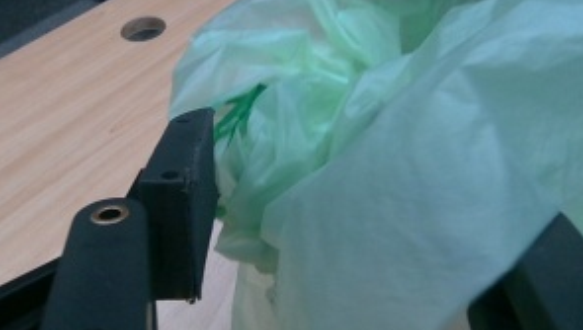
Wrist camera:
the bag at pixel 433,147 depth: 0.075 metres
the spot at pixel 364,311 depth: 0.073 metres
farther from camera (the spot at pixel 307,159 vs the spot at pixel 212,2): The spot at pixel 212,2
